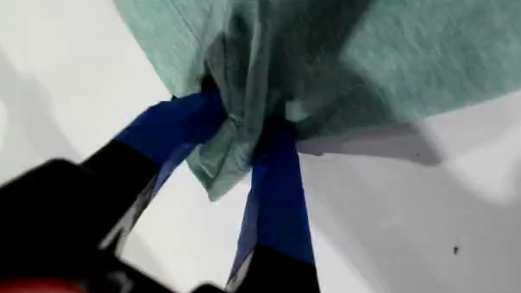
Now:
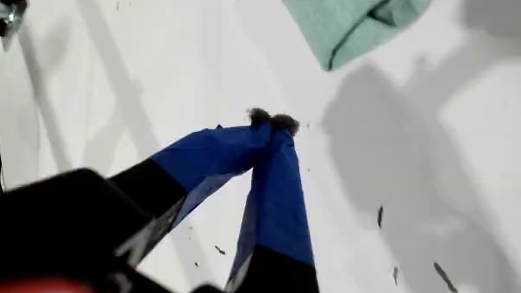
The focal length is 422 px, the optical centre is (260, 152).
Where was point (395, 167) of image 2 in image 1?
out of view
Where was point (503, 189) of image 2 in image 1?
out of view
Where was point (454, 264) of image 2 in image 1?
out of view
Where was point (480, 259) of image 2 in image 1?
out of view
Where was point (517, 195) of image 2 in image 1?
out of view
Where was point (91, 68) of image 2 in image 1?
out of view
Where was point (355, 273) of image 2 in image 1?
out of view
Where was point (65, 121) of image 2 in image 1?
out of view
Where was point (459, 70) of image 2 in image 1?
out of view
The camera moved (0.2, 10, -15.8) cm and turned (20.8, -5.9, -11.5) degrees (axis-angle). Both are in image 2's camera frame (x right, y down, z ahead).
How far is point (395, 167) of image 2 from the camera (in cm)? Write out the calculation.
In image 1: out of view, so can't triangulate
Estimated depth ≈ 22.8 cm
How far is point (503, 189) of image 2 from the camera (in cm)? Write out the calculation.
In image 1: out of view, so can't triangulate
Estimated depth ≈ 19.7 cm
